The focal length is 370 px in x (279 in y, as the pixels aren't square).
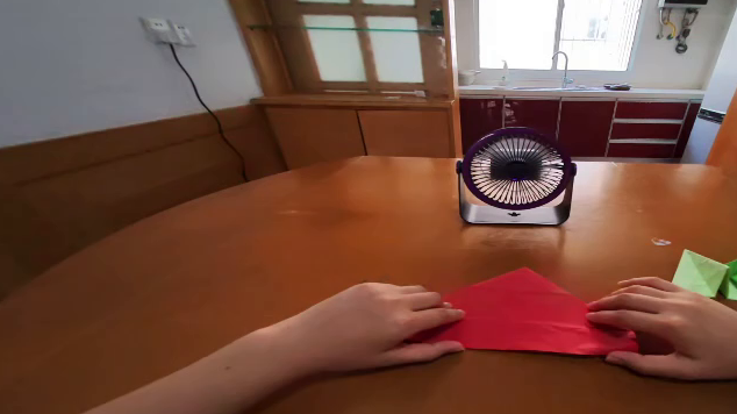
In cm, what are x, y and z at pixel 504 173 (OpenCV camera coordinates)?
(18.2, -6.5, 49.4)

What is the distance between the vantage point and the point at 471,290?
0.363 m

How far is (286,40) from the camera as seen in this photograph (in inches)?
82.89

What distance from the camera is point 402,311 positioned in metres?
0.277

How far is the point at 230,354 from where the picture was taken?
0.271 metres

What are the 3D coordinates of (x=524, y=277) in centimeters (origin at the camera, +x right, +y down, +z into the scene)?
(16.1, 10.0, 36.8)

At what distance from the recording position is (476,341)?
28.9 centimetres

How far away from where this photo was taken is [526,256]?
0.420 metres

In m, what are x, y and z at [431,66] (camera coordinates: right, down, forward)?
(0.315, -0.925, 1.922)

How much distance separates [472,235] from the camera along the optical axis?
0.497m

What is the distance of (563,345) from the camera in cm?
25.9

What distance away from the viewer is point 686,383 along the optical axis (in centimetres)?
19.4
